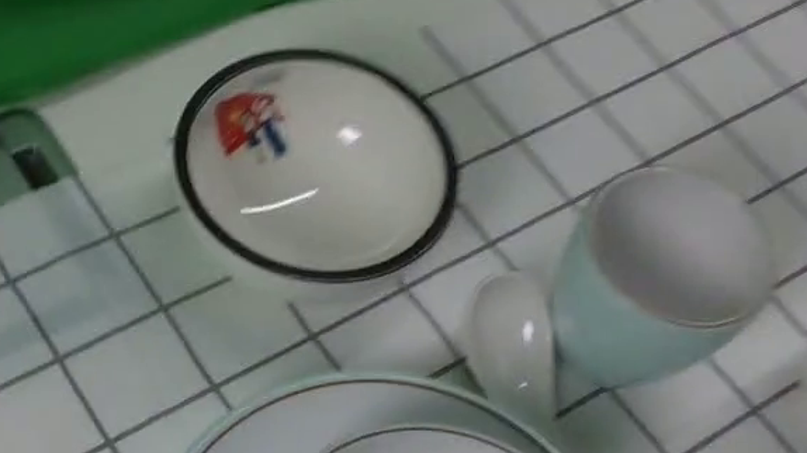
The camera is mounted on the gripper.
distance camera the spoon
506 millimeters.
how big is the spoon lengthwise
55 millimeters.
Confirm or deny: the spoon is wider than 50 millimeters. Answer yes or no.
No.
